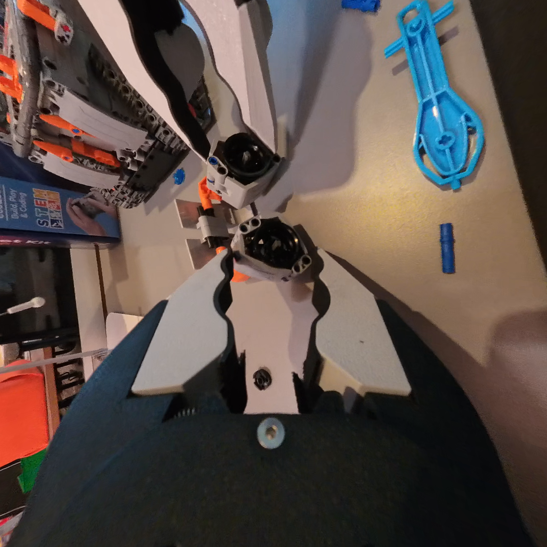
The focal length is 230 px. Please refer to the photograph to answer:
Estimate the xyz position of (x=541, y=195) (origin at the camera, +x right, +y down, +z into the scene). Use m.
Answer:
(0.106, -0.031, 0.091)

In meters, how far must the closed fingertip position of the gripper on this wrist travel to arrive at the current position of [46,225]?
0.31

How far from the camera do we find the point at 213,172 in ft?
0.47

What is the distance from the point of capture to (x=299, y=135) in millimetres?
161

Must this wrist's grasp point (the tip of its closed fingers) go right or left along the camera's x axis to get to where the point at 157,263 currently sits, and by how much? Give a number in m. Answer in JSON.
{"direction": "left", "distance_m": 0.144}

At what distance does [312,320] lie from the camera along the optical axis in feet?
0.53

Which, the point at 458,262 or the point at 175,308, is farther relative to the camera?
the point at 458,262

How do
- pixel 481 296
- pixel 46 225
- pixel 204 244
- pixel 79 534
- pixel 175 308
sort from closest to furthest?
pixel 79 534
pixel 175 308
pixel 481 296
pixel 204 244
pixel 46 225

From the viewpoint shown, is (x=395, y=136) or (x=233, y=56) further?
(x=395, y=136)

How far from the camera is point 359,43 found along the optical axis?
0.441ft

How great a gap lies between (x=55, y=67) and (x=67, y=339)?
150.3 centimetres

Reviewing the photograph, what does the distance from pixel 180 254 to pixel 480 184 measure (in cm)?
25.0

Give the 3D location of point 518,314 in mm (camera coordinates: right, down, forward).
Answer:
(108, 18, 101)

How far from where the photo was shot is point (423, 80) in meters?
0.11

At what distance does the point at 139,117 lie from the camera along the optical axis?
191mm

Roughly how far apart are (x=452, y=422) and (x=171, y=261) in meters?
0.27

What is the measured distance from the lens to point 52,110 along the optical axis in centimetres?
16.4

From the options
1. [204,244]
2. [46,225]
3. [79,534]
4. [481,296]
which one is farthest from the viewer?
[46,225]

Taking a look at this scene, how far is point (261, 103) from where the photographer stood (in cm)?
12.0

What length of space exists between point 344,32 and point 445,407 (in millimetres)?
197

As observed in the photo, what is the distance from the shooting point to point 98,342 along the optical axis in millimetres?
427

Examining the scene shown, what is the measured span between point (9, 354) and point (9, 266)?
0.41m

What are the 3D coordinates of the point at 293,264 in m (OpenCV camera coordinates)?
(0.012, -0.006, 0.141)

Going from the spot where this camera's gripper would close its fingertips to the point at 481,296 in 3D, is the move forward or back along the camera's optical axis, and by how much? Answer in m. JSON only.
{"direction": "back", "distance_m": 0.043}

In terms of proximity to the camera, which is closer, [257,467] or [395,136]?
[257,467]

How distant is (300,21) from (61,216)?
0.33m

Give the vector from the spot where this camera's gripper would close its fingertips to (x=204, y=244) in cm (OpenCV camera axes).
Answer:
(-5.0, -0.6, 1.5)
